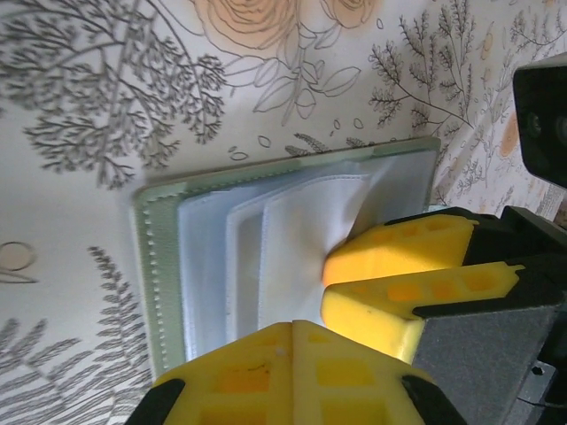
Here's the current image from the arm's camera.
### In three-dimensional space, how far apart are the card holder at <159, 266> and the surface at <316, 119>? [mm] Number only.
72

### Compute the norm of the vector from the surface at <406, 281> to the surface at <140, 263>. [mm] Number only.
84

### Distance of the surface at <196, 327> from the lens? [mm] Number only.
113

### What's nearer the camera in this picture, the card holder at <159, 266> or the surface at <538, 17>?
card holder at <159, 266>

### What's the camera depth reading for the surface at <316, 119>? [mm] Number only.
123

